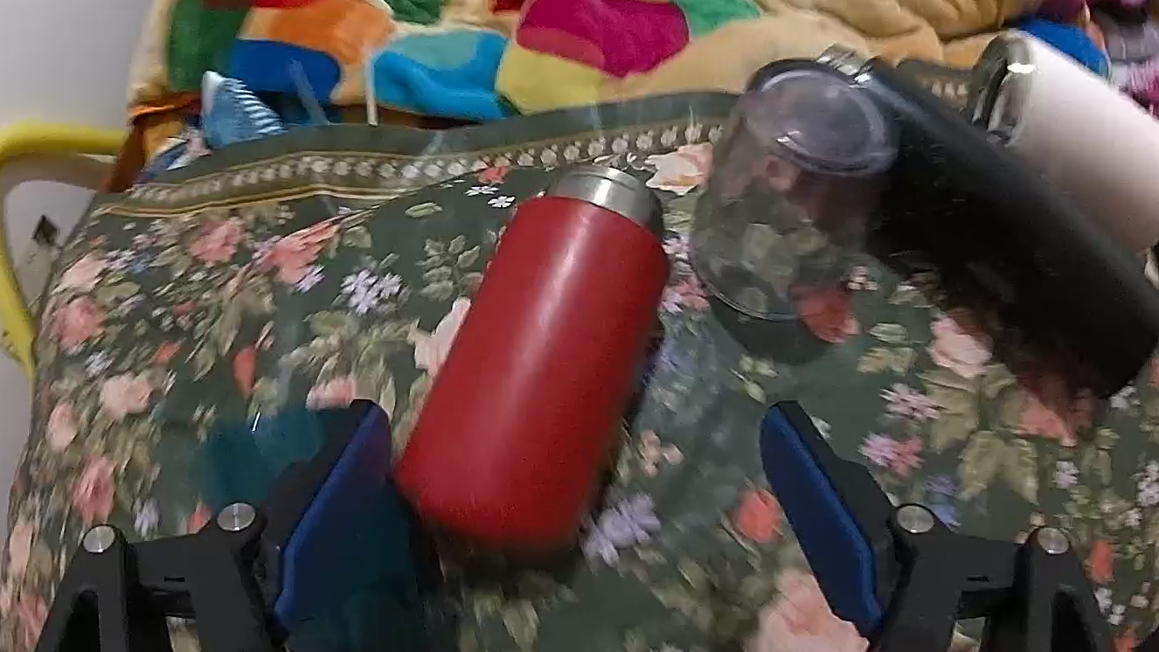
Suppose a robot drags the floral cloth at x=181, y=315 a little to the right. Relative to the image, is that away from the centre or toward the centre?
toward the centre

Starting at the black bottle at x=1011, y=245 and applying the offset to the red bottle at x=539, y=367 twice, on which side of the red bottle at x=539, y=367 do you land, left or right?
left

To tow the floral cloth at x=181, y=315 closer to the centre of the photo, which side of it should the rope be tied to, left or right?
right

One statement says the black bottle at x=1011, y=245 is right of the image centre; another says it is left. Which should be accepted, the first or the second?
the first

